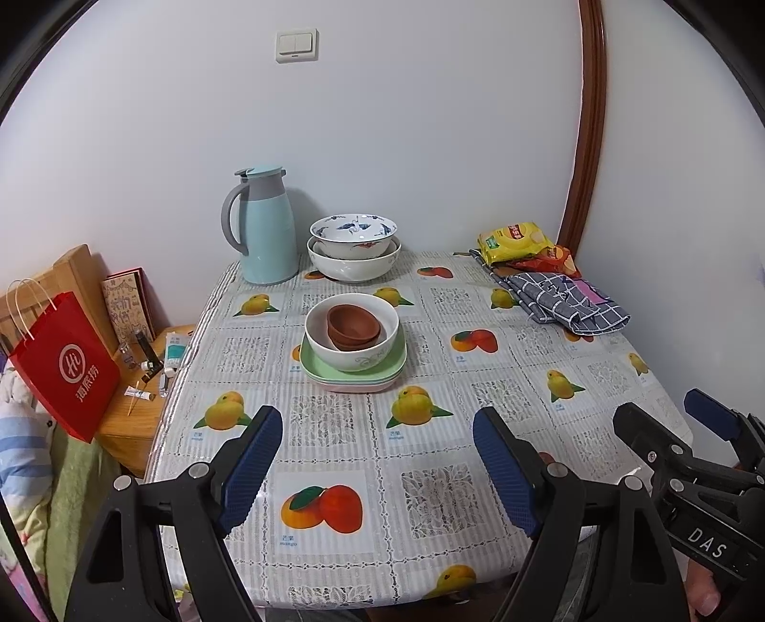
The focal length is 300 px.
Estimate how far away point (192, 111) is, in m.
0.41
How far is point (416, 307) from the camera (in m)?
0.53
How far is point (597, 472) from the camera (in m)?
0.28
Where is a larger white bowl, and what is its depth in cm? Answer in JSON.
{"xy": [349, 271], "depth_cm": 53.4}
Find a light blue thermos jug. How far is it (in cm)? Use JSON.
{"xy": [267, 247], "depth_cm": 53.0}
